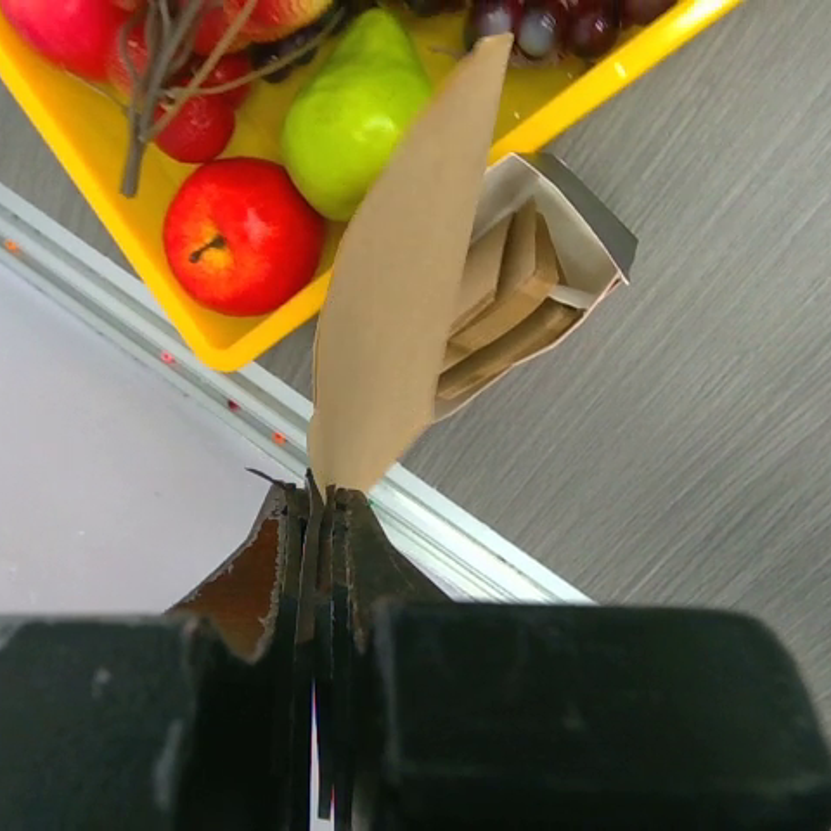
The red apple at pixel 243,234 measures 7.0 cm across.
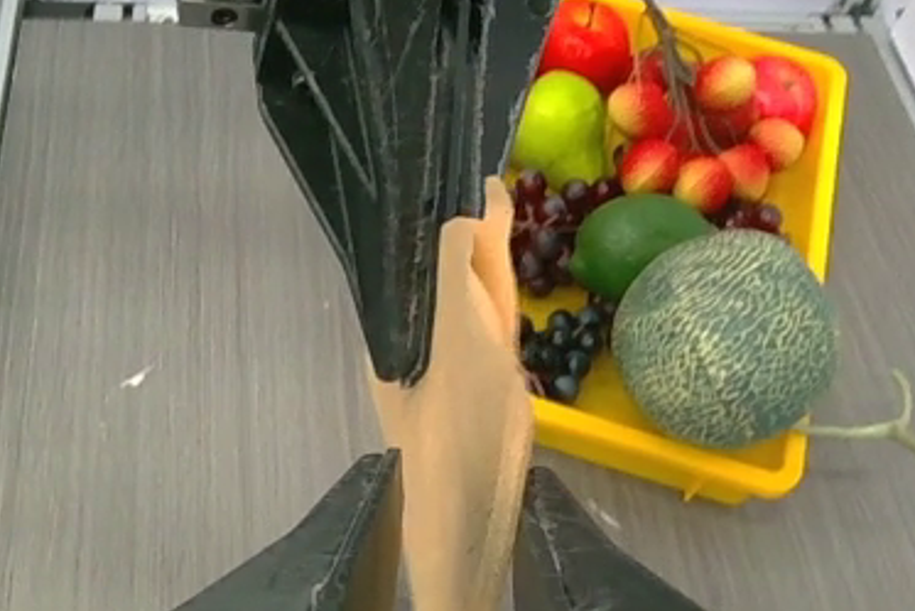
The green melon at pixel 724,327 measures 11.1 cm across.
